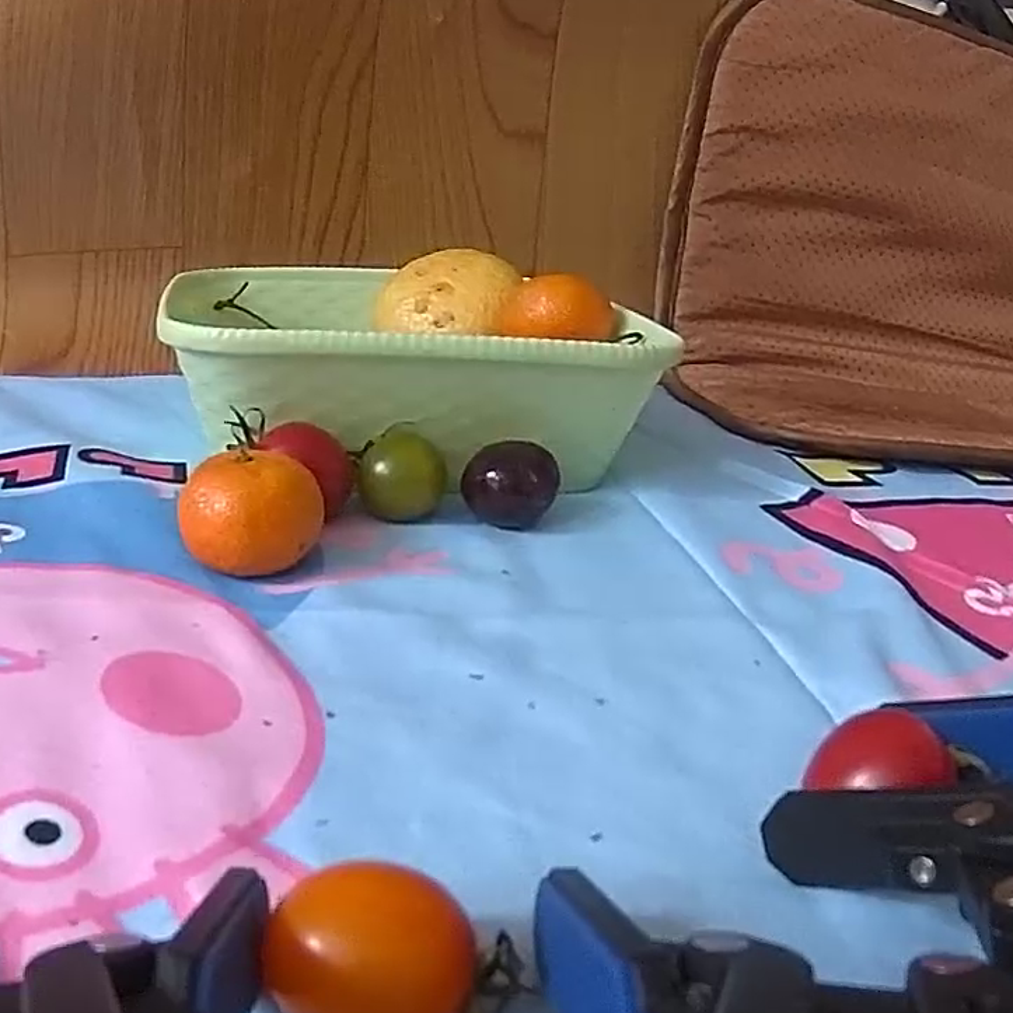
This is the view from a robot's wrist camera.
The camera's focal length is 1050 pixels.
If air were blown at the green basket at (310, 362) from the photo's middle outward, which way would the green basket at (310, 362) be pushed, right or left?
A: right
B: left
B: left
Measuring sideways from the tangerine at (248, 514), which edge of the frame, left or right, could a ruler reach in the shortest distance?
A: right
B: left
B: left
If you cropped rows off the top of the photo one at a time, which of the green tomato at (404, 475) or the orange tomato at (364, 957) would disappear first?
A: the green tomato
B: the orange tomato
A: the green tomato
To drag the brown perforated cushion at (918, 236) away from the centre of the photo, which way should it be pulled, left or right?
A: left
B: right
B: right
If a tool sweeps the tangerine at (248, 514) leftward in the camera image, does the tangerine at (248, 514) get closer to the green tomato at (404, 475)?
A: yes
B: no
B: no
